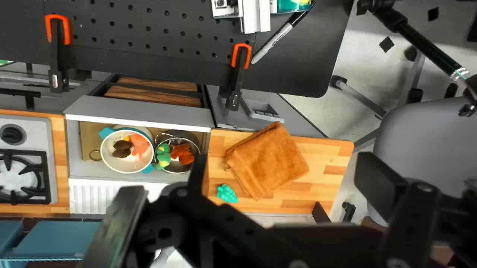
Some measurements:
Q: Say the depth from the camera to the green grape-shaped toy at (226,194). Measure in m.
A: That's 0.701 m.
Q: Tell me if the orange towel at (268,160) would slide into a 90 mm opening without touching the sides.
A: no
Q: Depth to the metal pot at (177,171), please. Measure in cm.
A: 74.7 cm.
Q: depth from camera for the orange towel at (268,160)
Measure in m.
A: Looks like 0.691 m.
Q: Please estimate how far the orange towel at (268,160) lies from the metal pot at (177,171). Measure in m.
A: Approximately 0.253 m.
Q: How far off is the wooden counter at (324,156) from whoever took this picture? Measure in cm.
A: Depth: 73.6 cm.
